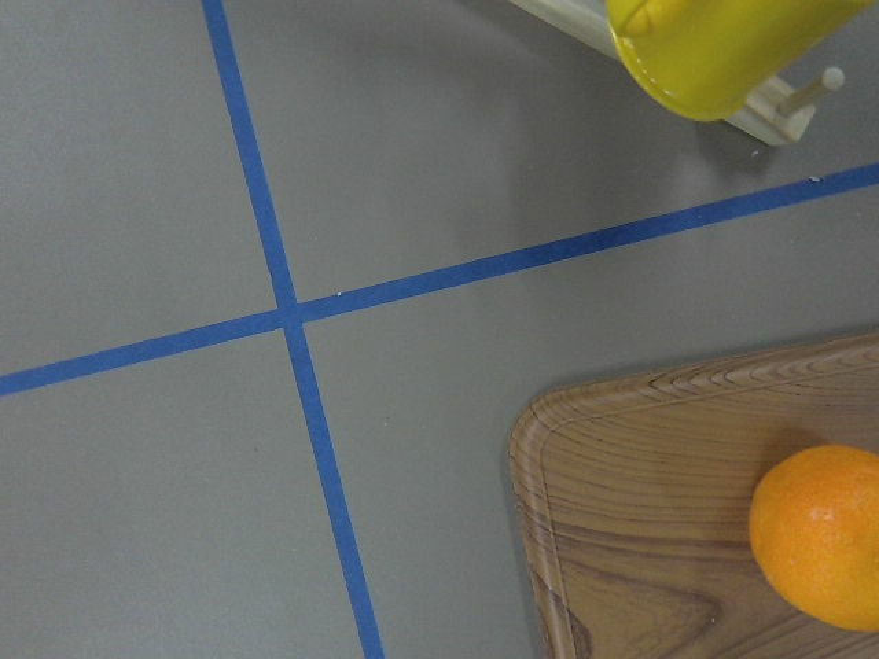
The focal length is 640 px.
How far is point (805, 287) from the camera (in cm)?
31.3
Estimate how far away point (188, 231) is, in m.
0.319
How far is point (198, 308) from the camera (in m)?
0.321
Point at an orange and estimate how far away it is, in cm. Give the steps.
Pixel: (820, 537)
Edges: (813, 448), (813, 617)
Apparent size = 617 - 448 = 169 px
Real size ~ 6.9 cm
Depth = focal length * real size / apparent size = 640 * 6.9 / 169 = 26.1 cm
